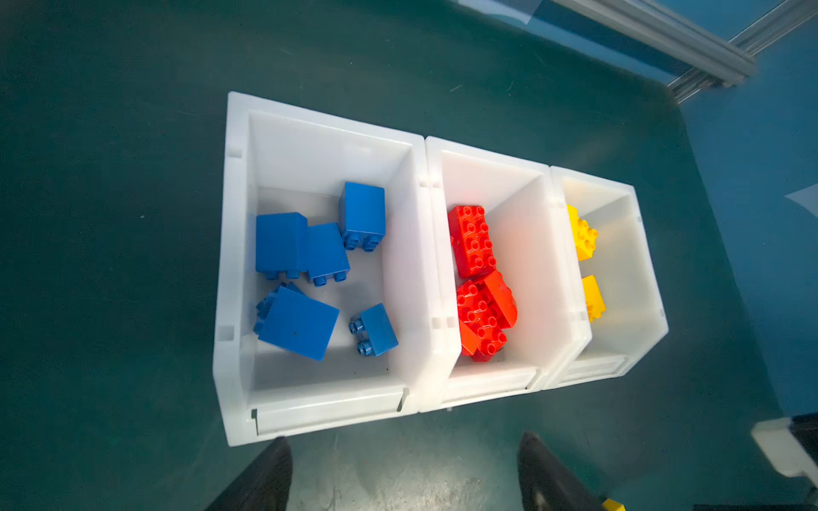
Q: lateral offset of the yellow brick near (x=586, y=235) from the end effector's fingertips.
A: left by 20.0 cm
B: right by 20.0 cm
B: right by 20.0 cm
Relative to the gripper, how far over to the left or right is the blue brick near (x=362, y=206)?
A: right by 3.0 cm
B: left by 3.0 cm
B: left by 3.0 cm
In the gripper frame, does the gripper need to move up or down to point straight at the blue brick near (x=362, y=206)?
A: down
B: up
B: up
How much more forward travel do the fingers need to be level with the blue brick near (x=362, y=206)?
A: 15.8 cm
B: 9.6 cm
A: 15.8 cm
